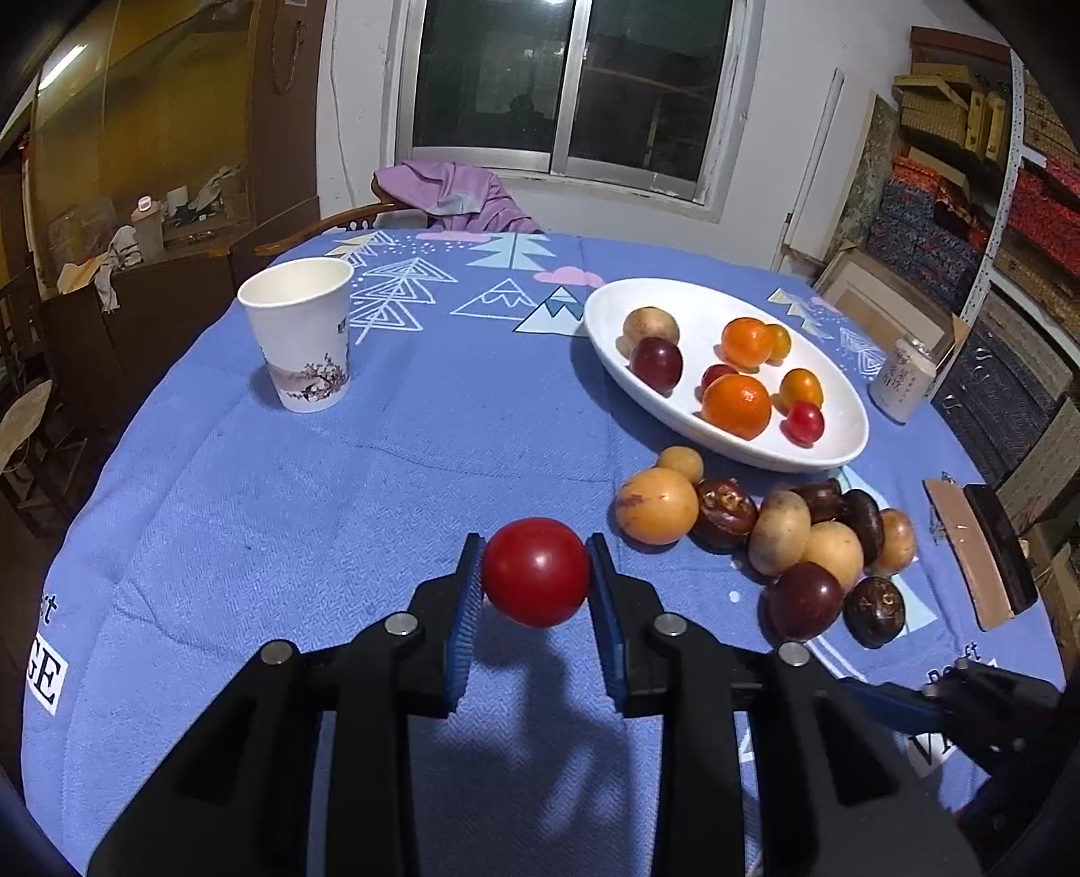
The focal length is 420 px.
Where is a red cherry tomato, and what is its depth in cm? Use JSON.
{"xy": [534, 567], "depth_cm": 10.0}
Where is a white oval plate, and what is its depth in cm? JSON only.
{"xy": [703, 312], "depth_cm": 38.4}
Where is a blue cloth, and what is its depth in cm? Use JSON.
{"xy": [237, 522], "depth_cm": 17.2}
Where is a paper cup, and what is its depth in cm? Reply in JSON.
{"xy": [294, 303], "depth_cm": 18.2}
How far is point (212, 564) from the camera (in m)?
0.152
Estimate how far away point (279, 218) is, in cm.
84.7
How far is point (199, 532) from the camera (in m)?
0.161
